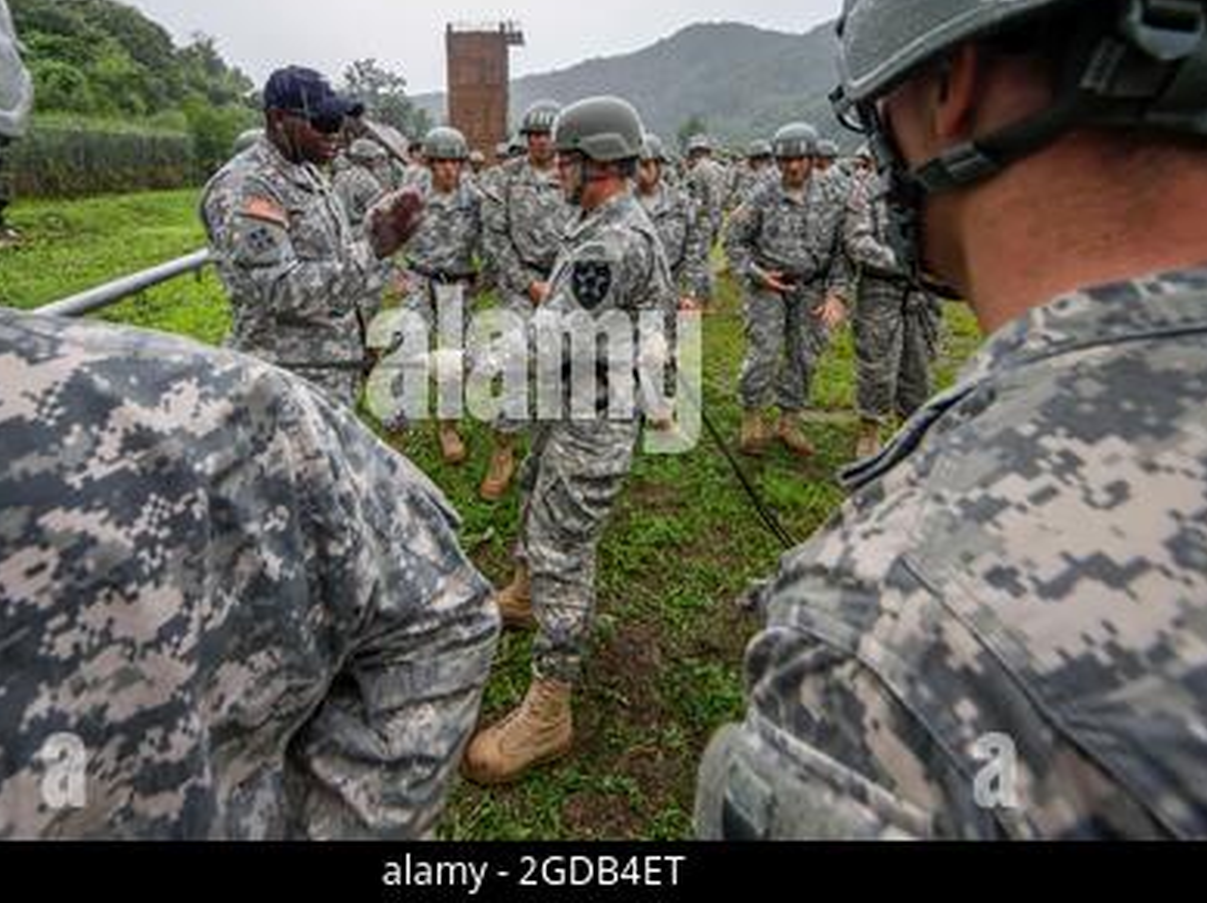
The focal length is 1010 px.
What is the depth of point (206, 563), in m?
1.067
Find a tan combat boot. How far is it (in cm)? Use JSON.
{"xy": [522, 736], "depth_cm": 239.8}
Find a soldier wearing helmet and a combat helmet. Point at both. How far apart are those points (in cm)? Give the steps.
Soldier wearing helmet: at (575, 439), depth ≈ 250.2 cm
Combat helmet: at (600, 128), depth ≈ 258.6 cm
Gap in the image plane ≈ 79.8 cm
Depth gap = 258.6 − 250.2 = 8.4 cm
Total distance = √(gap in the image plane² + depth gap²) = √(79.8² + 8.4²) = 80.2 cm
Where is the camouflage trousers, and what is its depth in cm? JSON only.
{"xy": [569, 532], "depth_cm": 249.5}
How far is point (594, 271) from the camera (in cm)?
246.4
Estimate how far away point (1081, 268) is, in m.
0.982
